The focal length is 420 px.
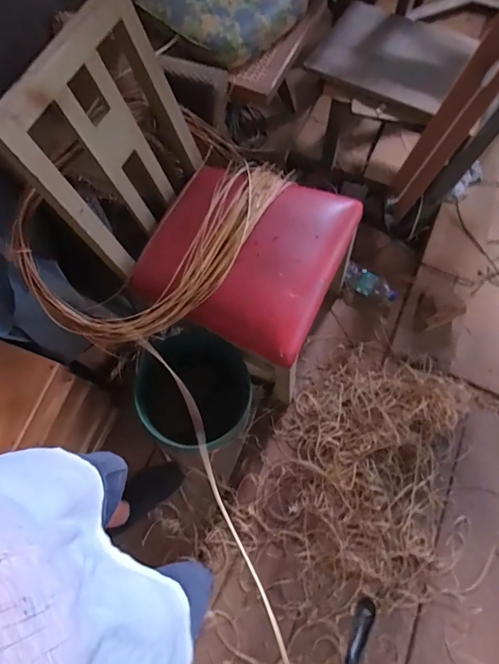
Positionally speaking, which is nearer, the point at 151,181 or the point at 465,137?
the point at 151,181

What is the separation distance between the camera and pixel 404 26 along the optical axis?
1392 mm

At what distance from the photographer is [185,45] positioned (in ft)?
3.853

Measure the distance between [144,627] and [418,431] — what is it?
103.5 cm

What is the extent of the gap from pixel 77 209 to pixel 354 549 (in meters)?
1.132

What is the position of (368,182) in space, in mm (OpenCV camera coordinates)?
(438, -554, 1560)

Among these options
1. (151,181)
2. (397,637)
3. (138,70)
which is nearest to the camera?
(138,70)

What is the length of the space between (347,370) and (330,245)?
0.460 meters

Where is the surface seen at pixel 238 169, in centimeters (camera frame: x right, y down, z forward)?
(-2.9, -42.5, 109.6)

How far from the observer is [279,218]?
3.302 feet

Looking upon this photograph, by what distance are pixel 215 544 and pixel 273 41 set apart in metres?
1.462

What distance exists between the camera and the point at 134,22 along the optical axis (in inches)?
32.77

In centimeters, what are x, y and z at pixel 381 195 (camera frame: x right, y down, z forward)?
(47.9, -49.4, 153.0)

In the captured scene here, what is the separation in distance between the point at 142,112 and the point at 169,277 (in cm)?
40.3

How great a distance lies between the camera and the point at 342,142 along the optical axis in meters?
1.647

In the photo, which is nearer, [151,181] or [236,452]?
[151,181]

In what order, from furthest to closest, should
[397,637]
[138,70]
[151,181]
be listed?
[397,637]
[151,181]
[138,70]

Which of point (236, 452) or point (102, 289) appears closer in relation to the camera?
point (102, 289)

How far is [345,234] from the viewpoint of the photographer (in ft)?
3.462

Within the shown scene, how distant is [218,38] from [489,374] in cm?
130.9

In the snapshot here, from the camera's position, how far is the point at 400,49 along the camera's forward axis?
1335 mm

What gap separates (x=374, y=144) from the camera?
1.680m

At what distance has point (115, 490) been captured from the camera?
764mm
